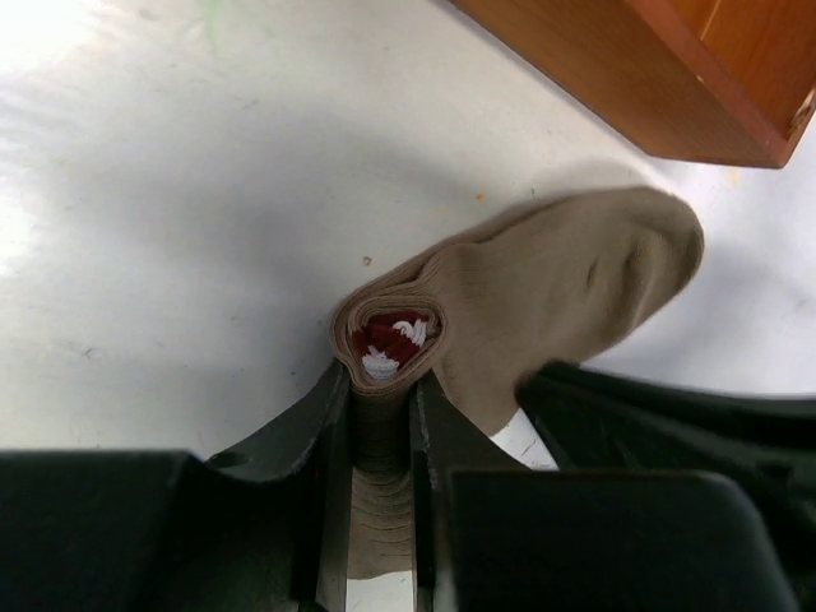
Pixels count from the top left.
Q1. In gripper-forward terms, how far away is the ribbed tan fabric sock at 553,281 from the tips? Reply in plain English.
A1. For the fingertips to be even with the ribbed tan fabric sock at 553,281, the arm must advance 41 millimeters.

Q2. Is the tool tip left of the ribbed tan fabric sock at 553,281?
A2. yes

